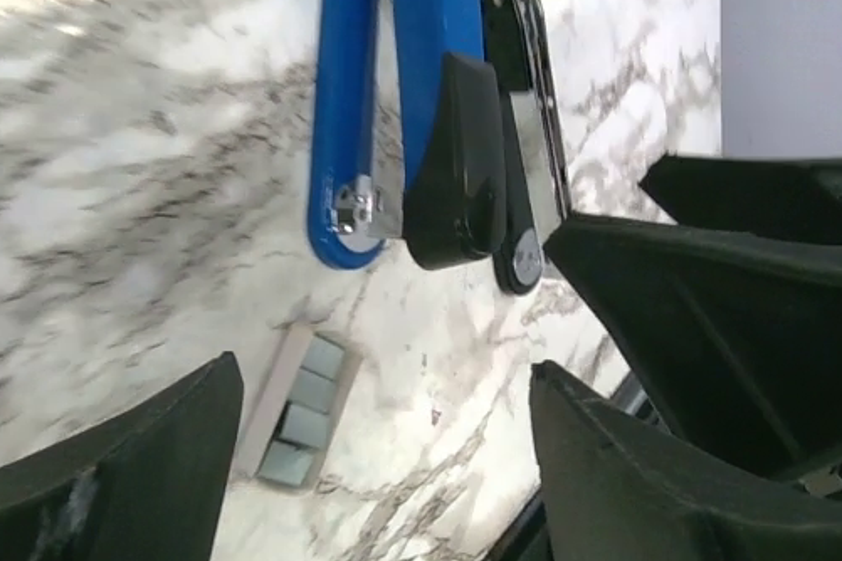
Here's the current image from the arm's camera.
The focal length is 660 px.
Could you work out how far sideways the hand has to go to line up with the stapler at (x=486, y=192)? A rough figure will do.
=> right by 3 centimetres
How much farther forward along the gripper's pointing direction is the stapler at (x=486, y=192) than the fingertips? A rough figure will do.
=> about 7 centimetres
